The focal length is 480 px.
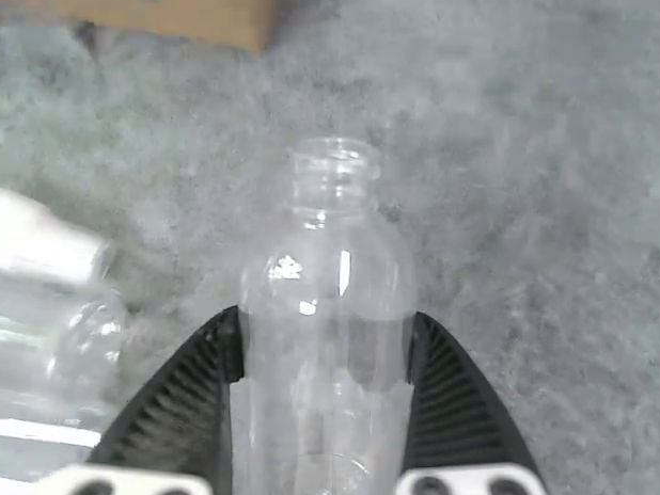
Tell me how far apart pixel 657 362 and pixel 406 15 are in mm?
175

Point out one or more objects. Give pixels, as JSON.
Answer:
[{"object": "clear bottle", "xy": [324, 292]}]

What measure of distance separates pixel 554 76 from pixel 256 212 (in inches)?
5.24

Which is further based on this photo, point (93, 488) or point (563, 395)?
point (563, 395)

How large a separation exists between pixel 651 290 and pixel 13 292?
0.828 ft

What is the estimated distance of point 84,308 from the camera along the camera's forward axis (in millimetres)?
186

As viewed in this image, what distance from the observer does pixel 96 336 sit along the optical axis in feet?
0.609

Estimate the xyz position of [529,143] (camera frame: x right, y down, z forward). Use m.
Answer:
(0.081, -0.042, 0.194)

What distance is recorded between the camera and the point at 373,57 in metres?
0.193

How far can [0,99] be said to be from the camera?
0.189 meters

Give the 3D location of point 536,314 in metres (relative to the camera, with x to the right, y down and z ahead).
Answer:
(0.083, 0.027, 0.192)

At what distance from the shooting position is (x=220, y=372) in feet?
0.353

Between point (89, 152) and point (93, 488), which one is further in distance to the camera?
point (89, 152)

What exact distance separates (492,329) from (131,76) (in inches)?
6.78

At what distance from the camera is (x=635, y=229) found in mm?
195

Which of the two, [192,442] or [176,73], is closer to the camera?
[192,442]

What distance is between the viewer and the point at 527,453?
82 mm

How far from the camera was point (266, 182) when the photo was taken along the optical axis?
189 millimetres
